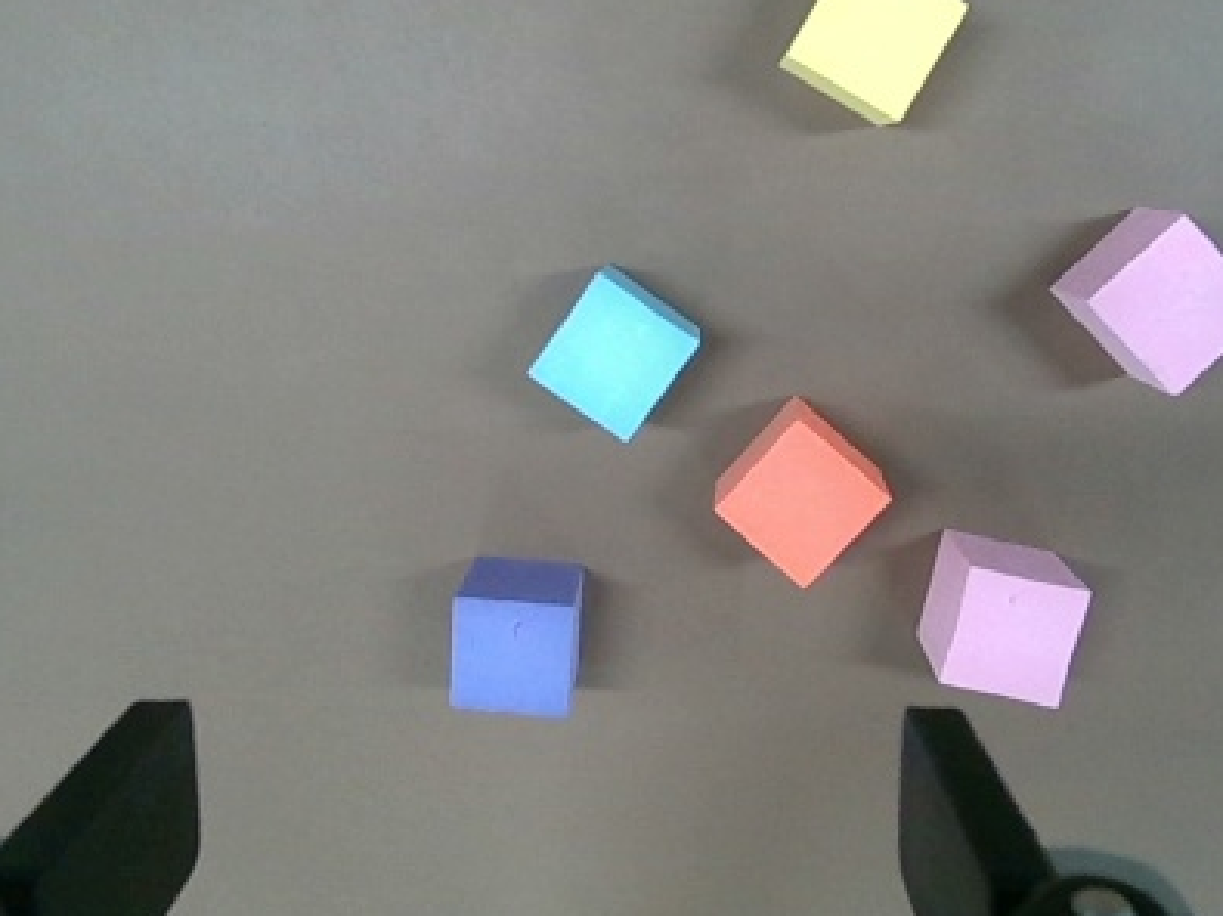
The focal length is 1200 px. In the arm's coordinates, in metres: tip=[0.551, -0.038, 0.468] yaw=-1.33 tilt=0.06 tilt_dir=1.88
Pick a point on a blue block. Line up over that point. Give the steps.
Blue block: at (623, 341)
Spot straight below the gripper: (652, 372)
Gap right in the image ≈ -0.014 m
Gap up in the image ≈ 0.015 m
Image right, in the arm's axes = (cos(yaw), sin(yaw)) = (cos(-1.33), sin(-1.33)) = (0.238, -0.971)
Image up, in the arm's axes = (-sin(yaw), cos(yaw)) = (0.971, 0.238)
Move = gap right × image right + gap up × image up = -0.014 × (0.238, -0.971) + 0.015 × (0.971, 0.238) = (0.011, 0.017) m
New position = tip + move = (0.551, -0.038) + (0.011, 0.017) = (0.562, -0.021) m
Length of the move = √(0.011² + 0.017²) = 0.02025 m
Lined up already (within 0.02 m)? 0.02025 ≥ 0.02, so no
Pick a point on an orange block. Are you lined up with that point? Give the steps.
Orange block: at (803, 493)
Spot straight below the gripper: (652, 372)
Gap right in the image ≈ 0.072 m
Gap up in the image ≈ -0.060 m
Image right, in the arm's axes = (cos(yaw), sin(yaw)) = (cos(-1.33), sin(-1.33)) = (0.238, -0.971)
Image up, in the arm's axes = (-sin(yaw), cos(yaw)) = (0.971, 0.238)
Move = gap right × image right + gap up × image up = 0.072 × (0.238, -0.971) + (-0.060) × (0.971, 0.238) = (-0.041, -0.084) m
New position = tip + move = (0.551, -0.038) + (-0.041, -0.084) = (0.510, -0.122) m
Length of the move = √((-0.041)² + (-0.084)²) = 0.093 m
Lined up (within 0.02 m)? 0.093 ≥ 0.02, so no
